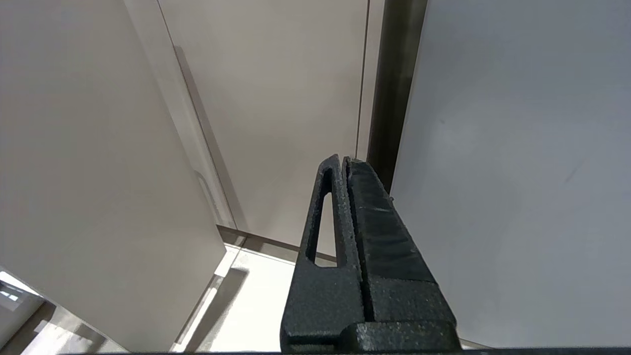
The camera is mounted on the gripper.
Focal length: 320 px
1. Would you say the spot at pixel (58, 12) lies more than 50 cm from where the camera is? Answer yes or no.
No.
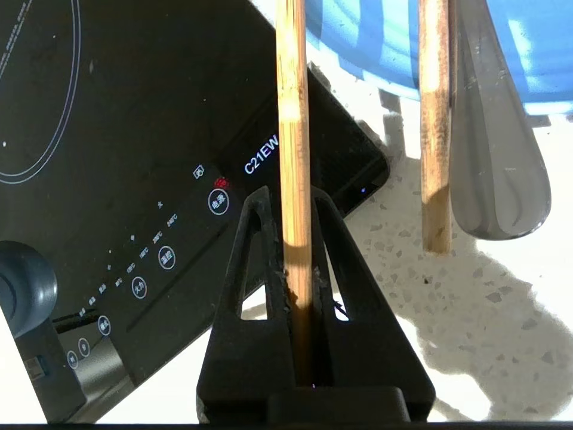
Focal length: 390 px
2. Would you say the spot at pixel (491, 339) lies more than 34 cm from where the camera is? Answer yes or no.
No.
